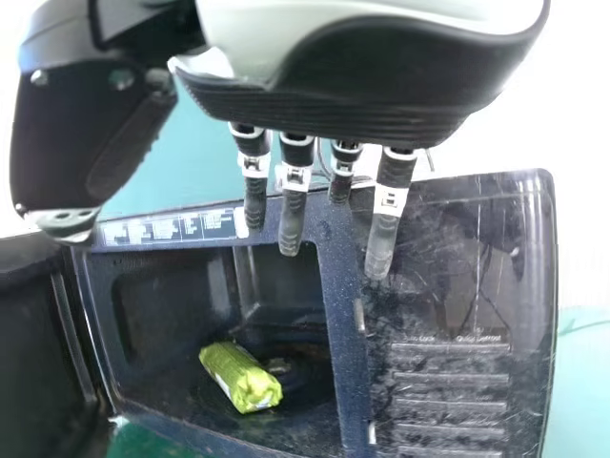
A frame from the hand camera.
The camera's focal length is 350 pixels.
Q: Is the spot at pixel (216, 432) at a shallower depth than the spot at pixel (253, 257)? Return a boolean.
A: true
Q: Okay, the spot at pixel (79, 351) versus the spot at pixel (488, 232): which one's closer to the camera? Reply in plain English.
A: The nearer one is the spot at pixel (488, 232).
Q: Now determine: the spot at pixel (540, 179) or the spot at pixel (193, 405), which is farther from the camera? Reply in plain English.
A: The spot at pixel (193, 405) is the farther one.
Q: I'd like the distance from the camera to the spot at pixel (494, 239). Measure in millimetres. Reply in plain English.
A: The camera is 170 mm from the spot at pixel (494, 239).
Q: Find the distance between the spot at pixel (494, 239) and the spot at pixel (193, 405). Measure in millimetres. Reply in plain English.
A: roughly 365 mm
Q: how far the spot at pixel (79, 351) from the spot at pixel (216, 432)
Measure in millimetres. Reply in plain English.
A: Roughly 195 mm.
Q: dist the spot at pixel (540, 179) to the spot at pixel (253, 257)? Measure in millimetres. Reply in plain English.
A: Best guess: 558 mm.
